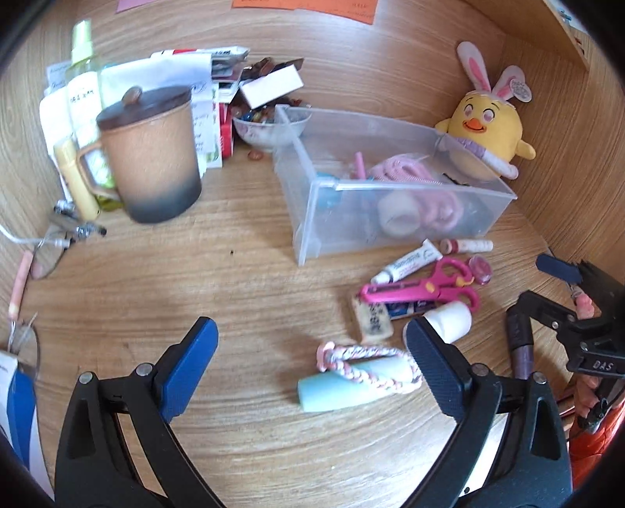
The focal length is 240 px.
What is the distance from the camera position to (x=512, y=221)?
0.305 metres

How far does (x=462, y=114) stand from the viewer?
321 mm

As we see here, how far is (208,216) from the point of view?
0.693 feet

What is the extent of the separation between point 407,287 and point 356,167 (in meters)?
0.163

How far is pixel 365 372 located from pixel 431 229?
0.153 m

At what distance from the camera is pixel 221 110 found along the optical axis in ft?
0.708

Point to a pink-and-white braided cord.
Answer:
(367, 362)

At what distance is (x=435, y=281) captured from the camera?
7.03 inches

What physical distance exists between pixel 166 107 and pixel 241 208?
121 millimetres

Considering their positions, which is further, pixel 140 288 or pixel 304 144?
pixel 304 144

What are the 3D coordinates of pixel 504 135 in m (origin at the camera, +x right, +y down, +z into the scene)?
(0.321, -0.196, 0.269)

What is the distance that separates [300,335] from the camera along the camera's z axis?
15.2 cm

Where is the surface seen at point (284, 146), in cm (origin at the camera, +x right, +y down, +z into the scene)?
(-2.5, -9.5, 19.8)

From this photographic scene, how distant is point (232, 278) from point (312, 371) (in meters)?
0.089

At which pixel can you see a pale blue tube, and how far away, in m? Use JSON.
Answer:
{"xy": [340, 385], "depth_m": 0.119}

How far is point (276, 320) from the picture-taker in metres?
0.156

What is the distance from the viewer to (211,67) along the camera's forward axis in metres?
0.164

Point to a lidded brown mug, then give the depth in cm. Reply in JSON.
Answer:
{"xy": [152, 152], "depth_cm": 14.4}

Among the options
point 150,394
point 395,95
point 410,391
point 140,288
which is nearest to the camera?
point 150,394

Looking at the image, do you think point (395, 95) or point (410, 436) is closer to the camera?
point (410, 436)
